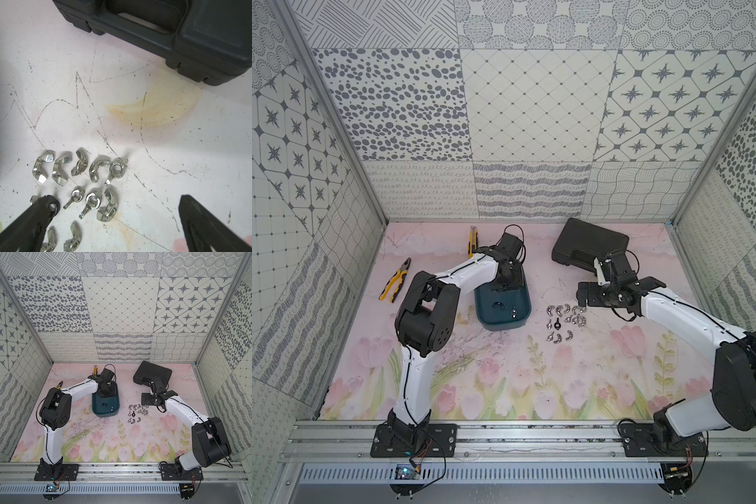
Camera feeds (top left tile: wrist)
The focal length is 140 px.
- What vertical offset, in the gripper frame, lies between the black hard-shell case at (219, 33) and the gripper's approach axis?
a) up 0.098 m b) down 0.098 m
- a
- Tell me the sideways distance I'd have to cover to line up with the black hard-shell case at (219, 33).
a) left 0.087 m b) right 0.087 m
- b
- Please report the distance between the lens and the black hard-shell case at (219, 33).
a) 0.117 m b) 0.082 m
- a
